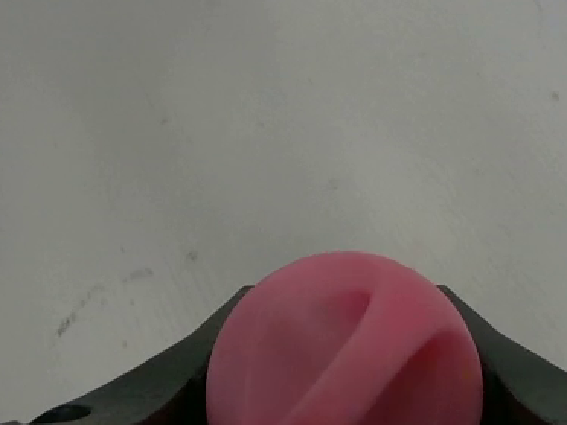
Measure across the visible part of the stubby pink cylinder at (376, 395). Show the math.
True size ≈ 4.1 cm
Opposite edges: (206, 395), (480, 395)
Apparent size = 480 - 206 = 274 px
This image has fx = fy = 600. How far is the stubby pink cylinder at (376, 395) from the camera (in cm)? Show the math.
Distance = focal length * true size / apparent size = 600 * 4.1 / 274 = 9.0 cm
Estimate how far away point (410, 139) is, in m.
0.224
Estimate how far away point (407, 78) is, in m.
0.232
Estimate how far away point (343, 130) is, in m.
0.228
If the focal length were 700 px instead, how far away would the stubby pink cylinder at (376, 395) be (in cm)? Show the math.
Distance = focal length * true size / apparent size = 700 * 4.1 / 274 = 10.5 cm
